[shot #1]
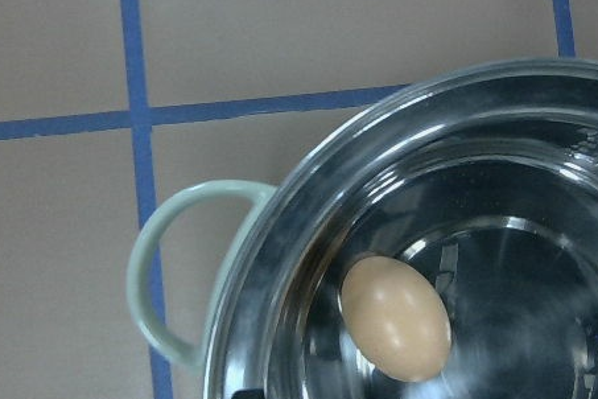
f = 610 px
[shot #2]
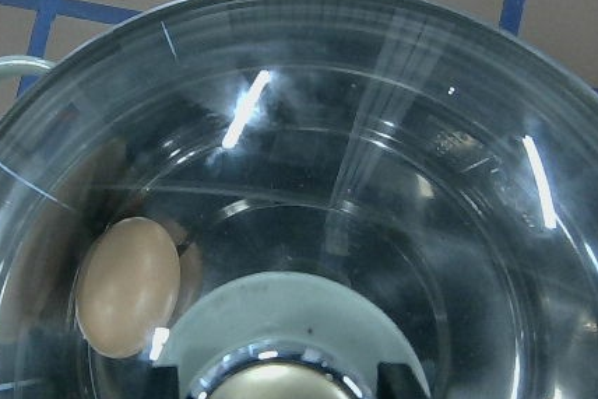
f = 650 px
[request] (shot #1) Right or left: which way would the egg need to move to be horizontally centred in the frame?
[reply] left
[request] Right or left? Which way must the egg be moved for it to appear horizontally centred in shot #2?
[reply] right
